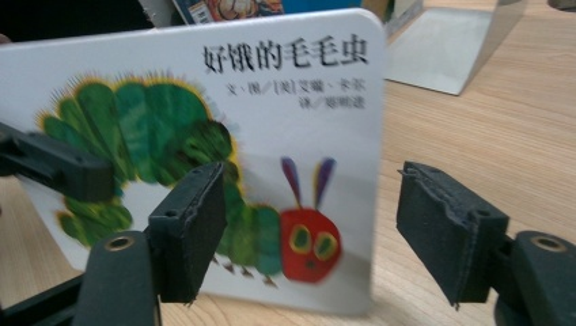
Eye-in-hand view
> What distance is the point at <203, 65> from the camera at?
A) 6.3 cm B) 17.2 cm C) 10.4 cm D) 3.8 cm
C)
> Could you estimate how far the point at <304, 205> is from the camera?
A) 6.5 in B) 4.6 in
B)
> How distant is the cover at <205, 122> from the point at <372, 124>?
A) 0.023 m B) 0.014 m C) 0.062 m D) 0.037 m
C)
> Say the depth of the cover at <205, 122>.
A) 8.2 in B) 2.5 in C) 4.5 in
C)
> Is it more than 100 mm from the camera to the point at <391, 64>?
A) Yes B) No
A)
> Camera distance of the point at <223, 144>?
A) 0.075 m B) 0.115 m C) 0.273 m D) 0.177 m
B)
